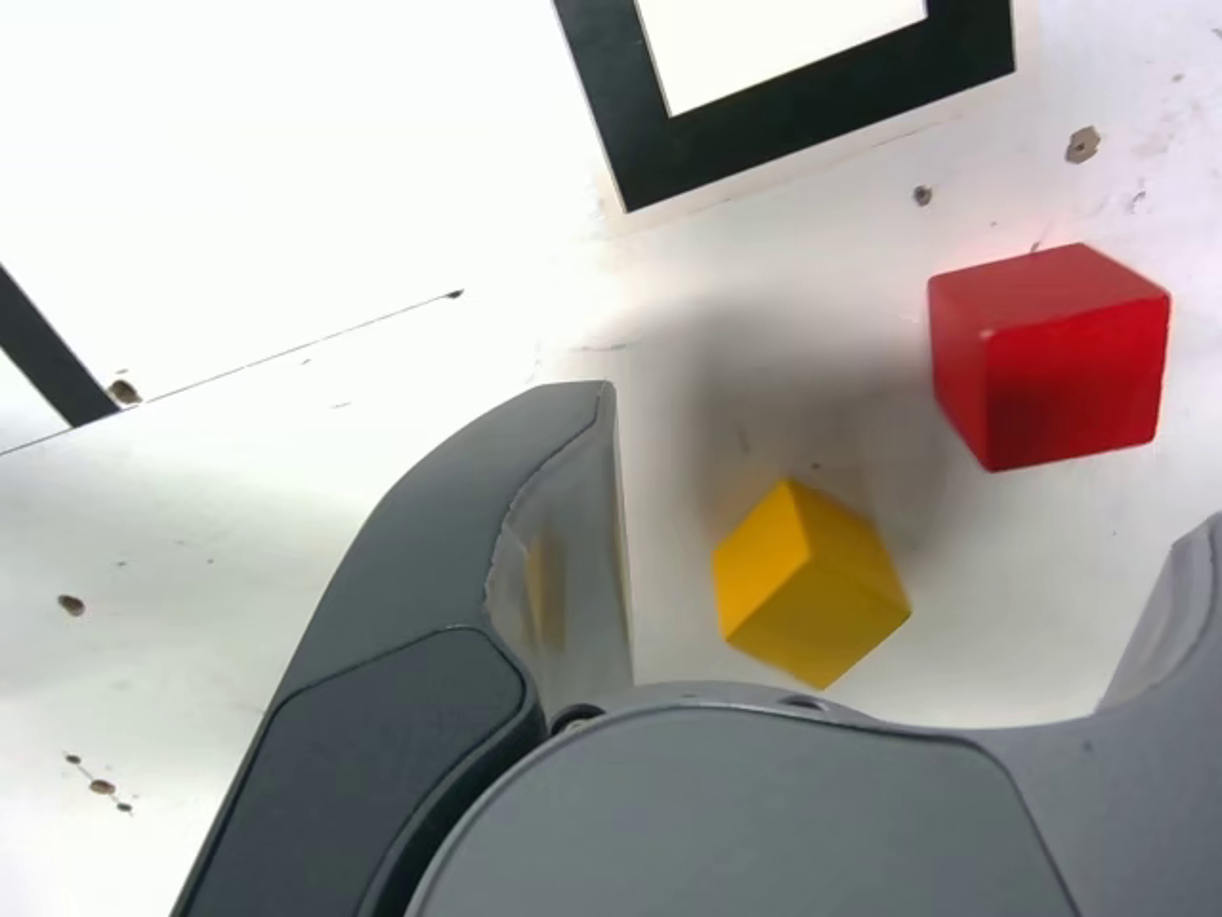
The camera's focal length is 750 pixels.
Q: A pointer held at the red cube near <1051, 339> should indicate the yellow cube near <804, 574>. Which way in the image does it aim horizontally, right or left?
A: left
Q: To shift a zoomed-in viewing window from the yellow cube near <804, 574> over to the red cube near <1051, 339>, would the window move left or right?
A: right
Q: Nudging the black strip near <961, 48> so it sits further from the image's vertical centre line means moving it which way, right or left?
A: right
Q: To centre the black strip in the shot, which way should the camera pan, left or right?
A: right
